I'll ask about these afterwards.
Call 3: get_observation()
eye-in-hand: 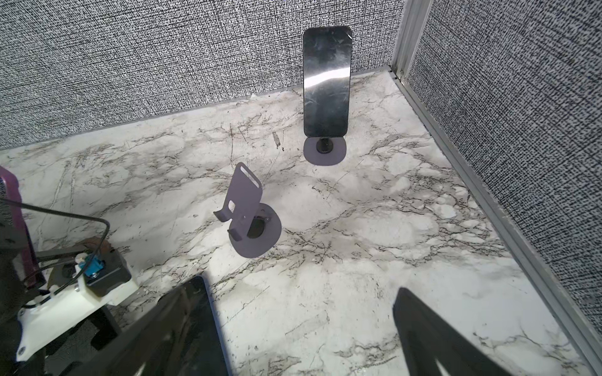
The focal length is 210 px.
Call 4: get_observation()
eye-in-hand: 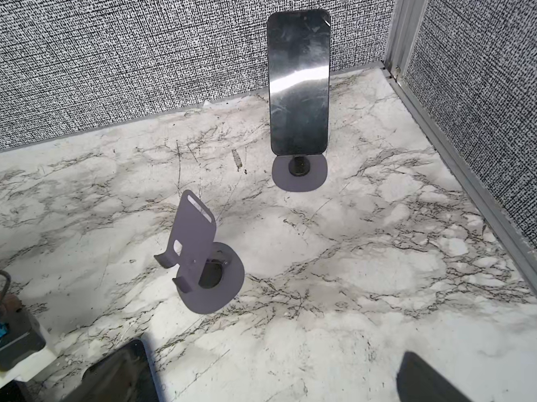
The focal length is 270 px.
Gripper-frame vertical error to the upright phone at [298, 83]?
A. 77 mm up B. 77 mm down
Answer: A. 77 mm up
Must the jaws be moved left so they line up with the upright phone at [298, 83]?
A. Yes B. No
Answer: B. No
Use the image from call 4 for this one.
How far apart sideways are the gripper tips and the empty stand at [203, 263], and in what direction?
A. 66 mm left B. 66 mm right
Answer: A. 66 mm left
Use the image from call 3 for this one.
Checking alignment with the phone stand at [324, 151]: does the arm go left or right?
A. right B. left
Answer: A. right
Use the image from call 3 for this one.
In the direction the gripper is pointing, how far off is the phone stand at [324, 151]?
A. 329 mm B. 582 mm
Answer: A. 329 mm
